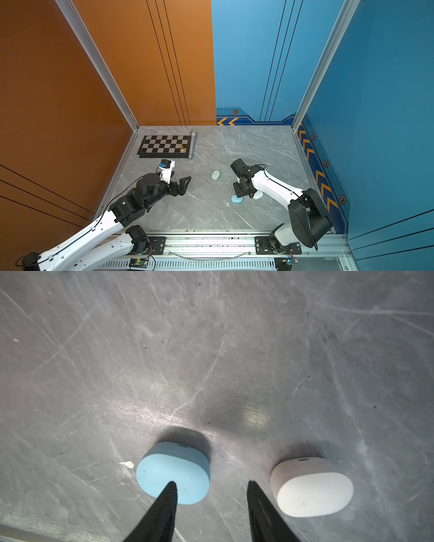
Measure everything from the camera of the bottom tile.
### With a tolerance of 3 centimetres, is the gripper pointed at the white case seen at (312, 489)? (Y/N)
N

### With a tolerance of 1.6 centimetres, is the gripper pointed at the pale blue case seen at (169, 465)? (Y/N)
N

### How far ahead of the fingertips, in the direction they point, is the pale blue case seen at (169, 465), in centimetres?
I'd say 2.3 centimetres.

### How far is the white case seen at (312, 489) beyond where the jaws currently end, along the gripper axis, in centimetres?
Estimated 1.5 centimetres.

